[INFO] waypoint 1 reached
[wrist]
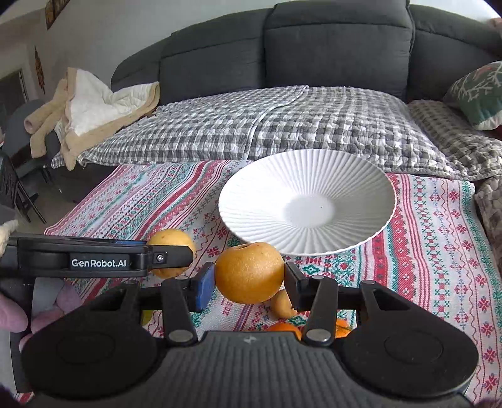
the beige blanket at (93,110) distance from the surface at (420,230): 1372 mm.
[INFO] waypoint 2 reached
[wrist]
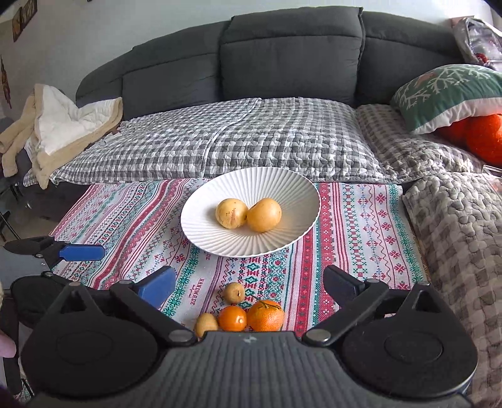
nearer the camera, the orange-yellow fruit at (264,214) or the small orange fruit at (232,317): The small orange fruit.
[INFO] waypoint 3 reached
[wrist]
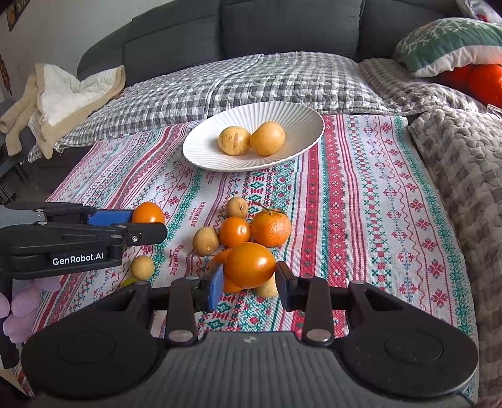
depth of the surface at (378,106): 330 mm.
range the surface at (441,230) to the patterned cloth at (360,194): 103 mm.
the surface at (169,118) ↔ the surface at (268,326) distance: 483 mm.
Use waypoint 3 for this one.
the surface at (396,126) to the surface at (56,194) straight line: 729 mm.
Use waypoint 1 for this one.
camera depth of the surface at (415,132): 325 mm.
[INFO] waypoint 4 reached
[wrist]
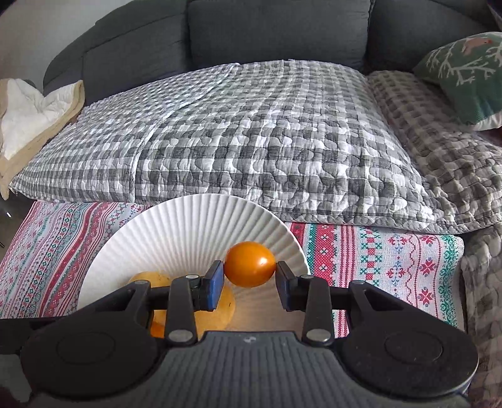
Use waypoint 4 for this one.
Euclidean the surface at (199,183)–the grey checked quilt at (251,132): 87 mm.
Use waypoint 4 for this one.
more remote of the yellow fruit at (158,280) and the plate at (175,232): The plate.
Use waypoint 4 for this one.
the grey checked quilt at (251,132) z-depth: 265 mm.
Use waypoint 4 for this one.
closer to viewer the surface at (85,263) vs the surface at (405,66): The surface at (85,263).
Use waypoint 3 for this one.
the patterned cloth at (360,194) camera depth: 239 mm.
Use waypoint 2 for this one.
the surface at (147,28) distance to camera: 964 mm.
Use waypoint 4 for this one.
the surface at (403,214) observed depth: 178 mm.
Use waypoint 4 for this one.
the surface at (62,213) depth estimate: 325 mm.
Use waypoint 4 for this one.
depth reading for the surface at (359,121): 264 mm.
